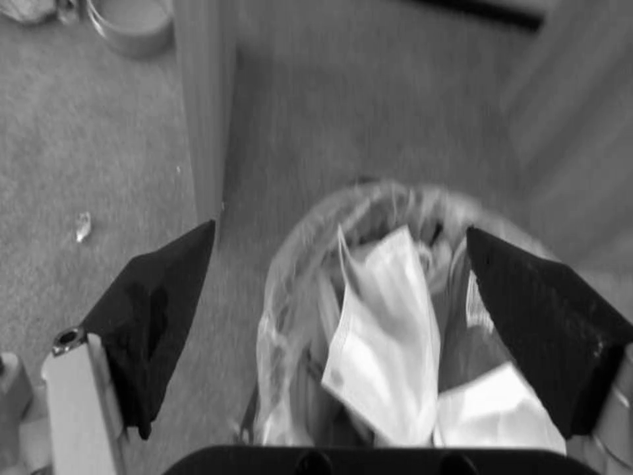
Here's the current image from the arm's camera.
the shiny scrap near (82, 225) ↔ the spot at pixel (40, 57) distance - 29.0 cm.
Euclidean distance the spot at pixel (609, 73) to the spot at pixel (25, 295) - 95.7 cm.
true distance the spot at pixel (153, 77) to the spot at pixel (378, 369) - 60.7 cm.
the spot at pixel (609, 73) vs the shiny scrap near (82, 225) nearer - The shiny scrap near (82, 225).
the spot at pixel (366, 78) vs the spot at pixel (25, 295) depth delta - 31.7 cm.
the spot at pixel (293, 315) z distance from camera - 21.2 cm.
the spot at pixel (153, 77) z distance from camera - 60.7 cm.
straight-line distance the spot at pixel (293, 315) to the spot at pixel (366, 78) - 62.2 cm.
